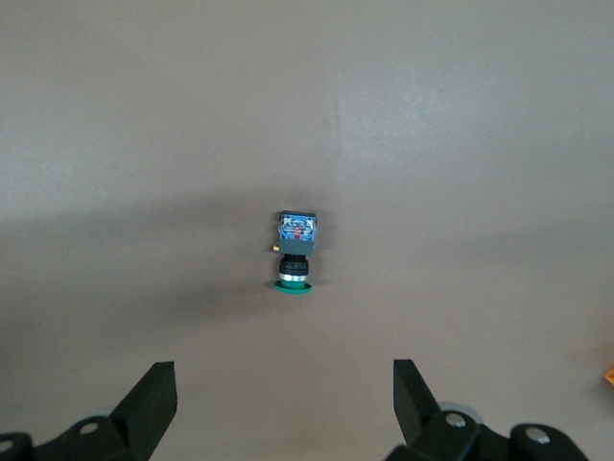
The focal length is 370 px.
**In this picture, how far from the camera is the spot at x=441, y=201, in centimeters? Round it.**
37cm

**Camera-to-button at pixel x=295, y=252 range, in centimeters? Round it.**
35cm

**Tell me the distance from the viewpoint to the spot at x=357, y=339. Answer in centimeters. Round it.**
40cm

